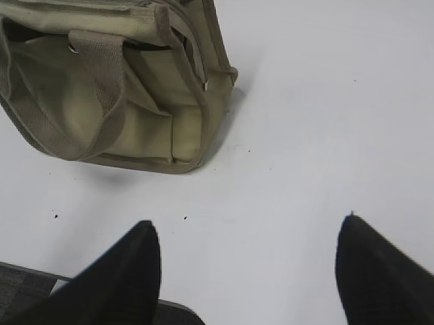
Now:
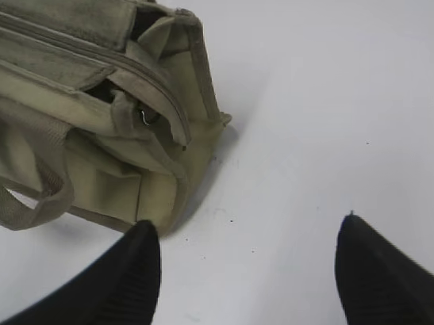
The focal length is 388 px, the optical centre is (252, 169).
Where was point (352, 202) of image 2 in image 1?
[351, 125]
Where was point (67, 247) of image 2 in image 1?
[113, 189]
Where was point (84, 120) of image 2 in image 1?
[135, 30]
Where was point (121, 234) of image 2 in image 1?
[159, 173]
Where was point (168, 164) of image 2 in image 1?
[196, 89]
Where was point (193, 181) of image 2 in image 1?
[215, 120]
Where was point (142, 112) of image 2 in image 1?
[175, 34]
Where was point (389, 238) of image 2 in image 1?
[386, 144]
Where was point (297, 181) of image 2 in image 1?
[301, 117]
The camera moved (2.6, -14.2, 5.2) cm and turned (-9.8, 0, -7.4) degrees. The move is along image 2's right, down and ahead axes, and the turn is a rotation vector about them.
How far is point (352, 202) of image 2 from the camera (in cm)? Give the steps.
Same point in image 1: (351, 125)
Lens distortion: small
With the camera's turn undone = (351, 125) rotated by (9.8, 0, 7.4) degrees = (364, 70)
Shift in y = 70 - 202 = -132 px
Pixels from centre = 70 - 169 = -99 px
Depth = (focal length · move down - pixels from centre · move ahead) / shift = (388 · (-14.2) - (-99) · 5.2) / (-132) = (-5509.6 - (-514.8)) / (-132) = -4994.8 / (-132) = 37.8 cm
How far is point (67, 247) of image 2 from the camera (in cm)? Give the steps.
Same point in image 1: (113, 189)
Lens distortion: small
With the camera's turn undone = (113, 189) rotated by (9.8, 0, 7.4) degrees = (115, 104)
Shift in y = 104 - 247 = -143 px
Pixels from centre = 104 - 169 = -65 px
Depth = (focal length · move down - pixels from centre · move ahead) / shift = (388 · (-14.2) - (-65) · 5.2) / (-143) = (-5509.6 - (-338)) / (-143) = -5171.6 / (-143) = 36.2 cm
